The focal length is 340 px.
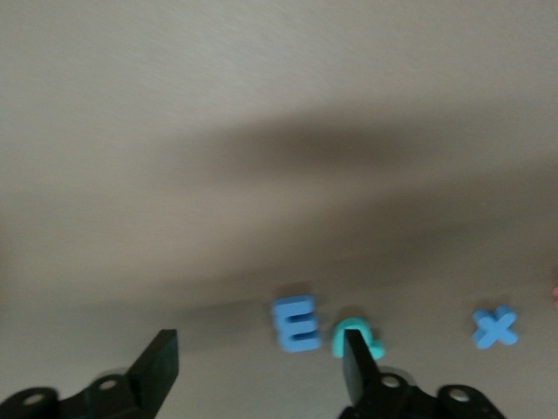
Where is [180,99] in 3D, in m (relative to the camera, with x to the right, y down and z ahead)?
(-0.052, -0.058, 0.172)

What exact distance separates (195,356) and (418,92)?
207mm

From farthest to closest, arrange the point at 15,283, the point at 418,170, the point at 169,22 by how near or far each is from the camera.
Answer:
1. the point at 15,283
2. the point at 418,170
3. the point at 169,22

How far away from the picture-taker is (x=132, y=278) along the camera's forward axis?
0.205m

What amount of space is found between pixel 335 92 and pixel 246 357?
0.173 m

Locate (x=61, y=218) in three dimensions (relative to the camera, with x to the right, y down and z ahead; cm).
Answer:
(-12.7, 0.3, 19.3)

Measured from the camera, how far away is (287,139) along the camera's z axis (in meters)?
0.178

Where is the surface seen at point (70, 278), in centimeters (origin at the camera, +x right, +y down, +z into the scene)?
(-13.0, 4.0, 20.5)

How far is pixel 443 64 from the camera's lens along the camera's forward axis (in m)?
0.165

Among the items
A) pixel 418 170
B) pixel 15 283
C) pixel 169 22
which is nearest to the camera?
pixel 169 22

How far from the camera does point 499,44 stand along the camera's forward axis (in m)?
0.162

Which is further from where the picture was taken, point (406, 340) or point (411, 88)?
point (406, 340)

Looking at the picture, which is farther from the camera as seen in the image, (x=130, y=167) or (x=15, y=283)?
(x=15, y=283)

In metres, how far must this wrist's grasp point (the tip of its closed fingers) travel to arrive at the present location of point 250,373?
0.078

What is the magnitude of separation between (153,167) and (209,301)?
0.088 meters

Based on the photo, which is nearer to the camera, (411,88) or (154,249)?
(411,88)

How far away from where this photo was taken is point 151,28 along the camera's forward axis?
16.1cm

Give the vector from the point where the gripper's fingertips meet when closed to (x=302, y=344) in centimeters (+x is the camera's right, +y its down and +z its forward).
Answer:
(2.4, 2.1, 4.9)

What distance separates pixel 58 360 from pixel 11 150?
5.50 inches

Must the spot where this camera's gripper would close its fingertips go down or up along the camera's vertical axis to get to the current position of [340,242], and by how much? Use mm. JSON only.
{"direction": "up", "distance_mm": 46}

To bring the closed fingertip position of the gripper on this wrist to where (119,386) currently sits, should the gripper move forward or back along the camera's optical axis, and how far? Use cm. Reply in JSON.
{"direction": "back", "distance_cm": 5.8}

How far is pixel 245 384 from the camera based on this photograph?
23.0 cm

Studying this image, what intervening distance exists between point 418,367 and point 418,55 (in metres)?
0.192

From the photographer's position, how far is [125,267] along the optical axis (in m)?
0.202

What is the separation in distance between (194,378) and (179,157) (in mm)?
150

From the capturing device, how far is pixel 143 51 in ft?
0.539

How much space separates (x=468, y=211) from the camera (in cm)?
19.0
